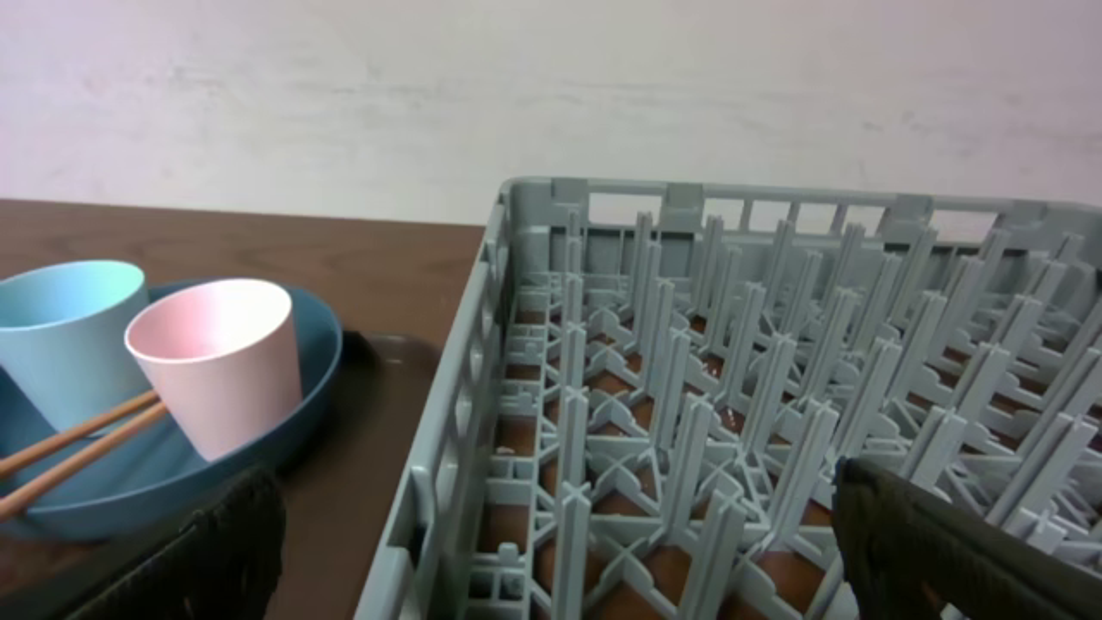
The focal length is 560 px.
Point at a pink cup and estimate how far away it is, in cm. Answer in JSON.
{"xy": [216, 402], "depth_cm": 26.9}
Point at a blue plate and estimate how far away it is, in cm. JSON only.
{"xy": [71, 510], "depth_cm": 23.2}
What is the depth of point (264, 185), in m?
0.609
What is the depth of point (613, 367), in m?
0.396
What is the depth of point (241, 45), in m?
0.536
